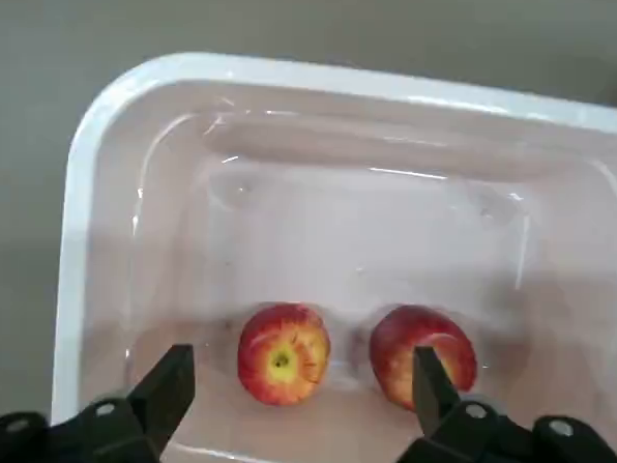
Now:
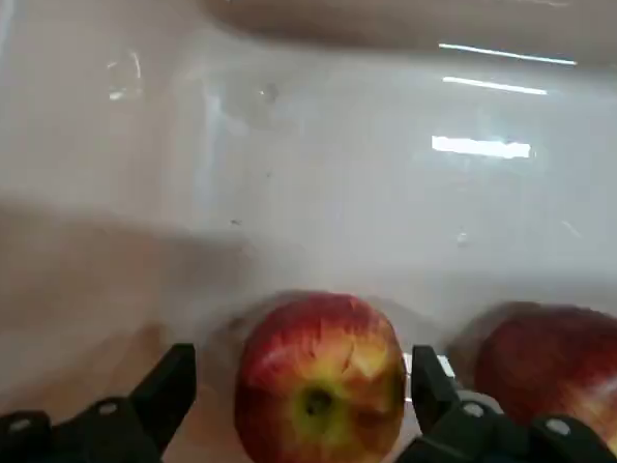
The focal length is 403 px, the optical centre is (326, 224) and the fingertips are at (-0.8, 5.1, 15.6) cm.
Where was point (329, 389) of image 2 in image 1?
[287, 353]
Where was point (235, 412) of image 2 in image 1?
[238, 371]
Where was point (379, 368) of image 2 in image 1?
[312, 340]
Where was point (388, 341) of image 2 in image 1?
[317, 327]
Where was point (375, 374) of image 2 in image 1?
[309, 343]
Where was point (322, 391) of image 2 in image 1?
[283, 354]
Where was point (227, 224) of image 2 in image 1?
[224, 262]
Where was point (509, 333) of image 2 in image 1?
[384, 322]
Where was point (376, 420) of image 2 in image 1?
[312, 366]
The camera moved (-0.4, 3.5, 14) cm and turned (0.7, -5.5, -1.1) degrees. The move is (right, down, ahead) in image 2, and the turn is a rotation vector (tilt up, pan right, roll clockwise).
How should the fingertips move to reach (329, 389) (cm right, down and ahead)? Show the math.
In image 1: (287, 353)
Lens distortion: small
Corrected for the turn = (287, 353) rotated by (-0.7, 5.5, 1.1) degrees = (323, 357)
Shift in y = 357 - 389 = -32 px
Pixels from centre = 357 - 224 = 133 px
Depth = (focal length * move down - pixels from centre * move ahead) / shift = (403 * 3.5 - 133 * 14) / (-32) = (1410.5 - 1862) / (-32) = -451.5 / (-32) = 14.1 cm
Right of the camera = (x - centre x) * depth / focal length = (329 - 326) * 14.1 / 403 = 0.1 cm
Down from the camera = (y - centre y) * depth / focal length = (389 - 224) * 14.1 / 403 = 5.8 cm
From the fingertips = (right, down, depth) - fingertips = (0.1, 5.8, 14.1) - (-0.8, 5.1, 15.6) = (0.9, 0.7, -1.5) cm
Between the fingers? yes
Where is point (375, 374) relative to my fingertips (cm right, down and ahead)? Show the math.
In image 1: (309, 343)
Lens distortion: small
Corrected for the turn = (309, 343) rotated by (-0.7, 5.5, 1.1) degrees = (345, 348)
Shift in x = 345 - 375 = -30 px
Pixels from centre = 345 - 326 = 19 px
Depth = (focal length * move right - pixels from centre * move ahead) / shift = (403 * (-0.4) - 19 * 14) / (-30) = (-161.2 - 266) / (-30) = -427.2 / (-30) = 14.2 cm
Right of the camera = (x - centre x) * depth / focal length = (375 - 326) * 14.2 / 403 = 1.7 cm
Down from the camera = (y - centre y) * depth / focal length = (374 - 224) * 14.2 / 403 = 5.3 cm
From the fingertips = (right, down, depth) - fingertips = (1.7, 5.3, 14.2) - (-0.8, 5.1, 15.6) = (2.5, 0.2, -1.4) cm
Between the fingers? maybe
